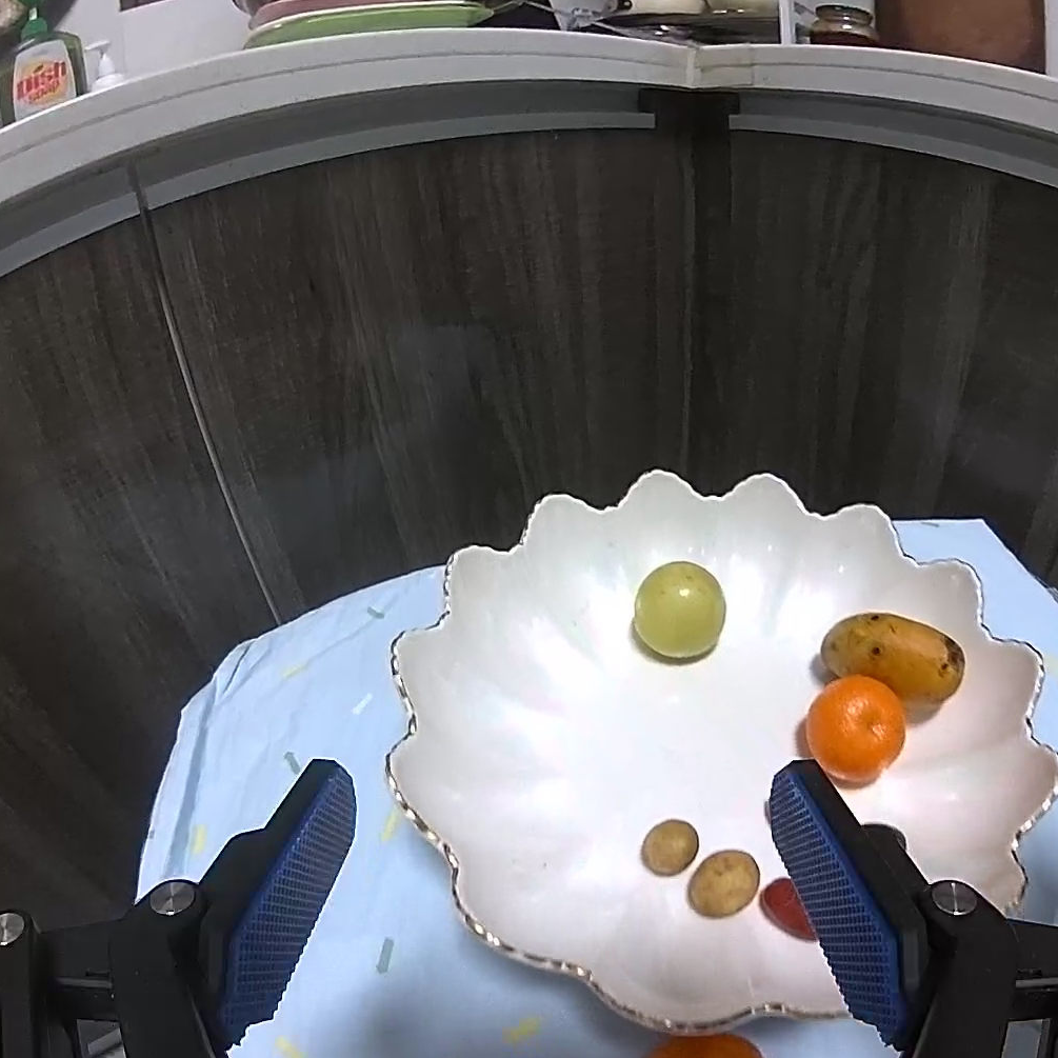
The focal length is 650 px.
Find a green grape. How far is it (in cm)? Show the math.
Location: (677, 605)
Edges: (680, 561), (680, 659)
Size in the image = 659 - 561 = 98 px
Physical size ~ 4.9 cm
Distance from the camera = focal length * physical size / size in the image = 650 * 4.9 / 98 = 32.5 cm
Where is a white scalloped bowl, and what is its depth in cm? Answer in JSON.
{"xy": [549, 743], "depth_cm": 29.5}
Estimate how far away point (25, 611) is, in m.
0.29
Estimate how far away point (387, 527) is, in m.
0.46
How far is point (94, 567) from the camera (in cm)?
31.2
